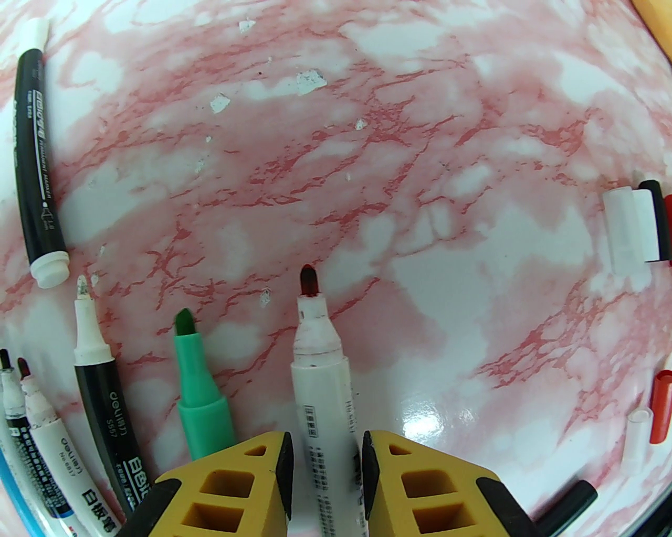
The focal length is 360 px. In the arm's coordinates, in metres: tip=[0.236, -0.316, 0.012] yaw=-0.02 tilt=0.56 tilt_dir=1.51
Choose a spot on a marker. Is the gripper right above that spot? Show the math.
Marker: at (321, 369)
Where the gripper would land: (308, 433)
Offset right in the picture ~ 0.004 m
Offset up in the picture ~ 0.020 m
Picture right, in the arm's axes = (cos(yaw), sin(yaw)) = (cos(-0.02), sin(-0.02)) = (1.000, -0.020)
Picture up, in the arm's axes = (-sin(yaw), cos(yaw)) = (0.020, 1.000)
Move = offset right * picture right + offset up * picture up = 0.004 * (1.000, -0.020) + 0.020 * (0.020, 1.000) = (0.004, 0.020) m
Goal = tip + move = (0.236, -0.316) + (0.004, 0.020) = (0.240, -0.296) m
Distance to move = sqrt(0.004**2 + 0.020**2) = 0.02040 m
Lined up (within 0.02 m)? 0.02040 >= 0.02, so no
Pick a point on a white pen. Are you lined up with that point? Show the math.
White pen: at (52, 439)
Where the gripper would land: (308, 433)
Offset right in the picture ~ -0.090 m
Offset up in the picture ~ -0.014 m
Picture right, in the arm's axes = (cos(yaw), sin(yaw)) = (cos(-0.02), sin(-0.02)) = (1.000, -0.020)
Picture up, in the arm's axes = (-sin(yaw), cos(yaw)) = (0.020, 1.000)
Move = offset right * picture right + offset up * picture up = -0.090 * (1.000, -0.020) + (-0.014) * (0.020, 1.000) = (-0.090, -0.012) m
Goal = tip + move = (0.236, -0.316) + (-0.090, -0.012) = (0.146, -0.328) m
Distance to move = sqrt((-0.090)**2 + (-0.012)**2) = 0.091 m
Lined up (within 0.02 m)? 0.091 >= 0.02, so no
